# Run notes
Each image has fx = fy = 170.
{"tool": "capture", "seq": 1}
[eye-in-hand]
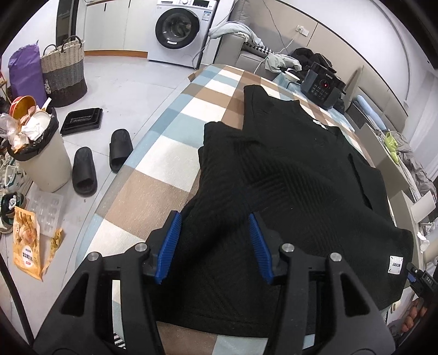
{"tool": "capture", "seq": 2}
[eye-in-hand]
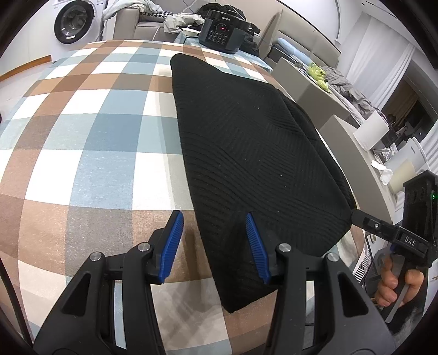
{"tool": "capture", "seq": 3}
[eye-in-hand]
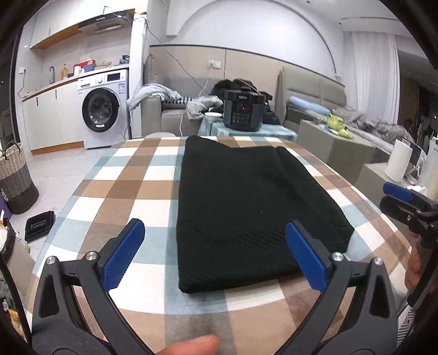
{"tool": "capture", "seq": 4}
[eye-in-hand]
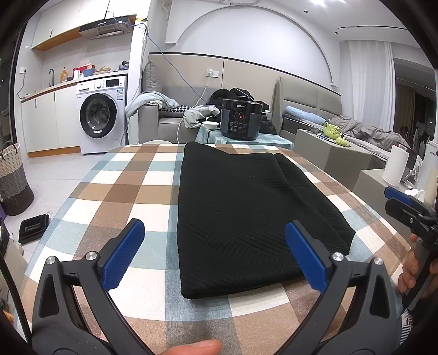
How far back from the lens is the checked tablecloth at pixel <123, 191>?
~31.1 cm.
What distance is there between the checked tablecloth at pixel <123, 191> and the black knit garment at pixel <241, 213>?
~23.5 cm.
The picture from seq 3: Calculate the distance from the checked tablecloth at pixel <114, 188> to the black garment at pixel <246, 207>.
~27.6 cm.
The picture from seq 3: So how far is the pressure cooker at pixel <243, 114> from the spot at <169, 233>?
~102.1 cm.
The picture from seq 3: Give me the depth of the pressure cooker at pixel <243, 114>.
~109.0 cm.
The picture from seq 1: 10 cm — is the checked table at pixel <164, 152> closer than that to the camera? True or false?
False.
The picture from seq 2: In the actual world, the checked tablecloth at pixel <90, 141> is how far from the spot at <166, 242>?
~16.5 cm.
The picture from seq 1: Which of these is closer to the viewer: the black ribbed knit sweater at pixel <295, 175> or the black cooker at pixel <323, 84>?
The black ribbed knit sweater.
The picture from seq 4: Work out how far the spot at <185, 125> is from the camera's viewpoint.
~160.4 cm.
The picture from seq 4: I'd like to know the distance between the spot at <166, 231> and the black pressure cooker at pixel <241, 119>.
~99.5 cm.
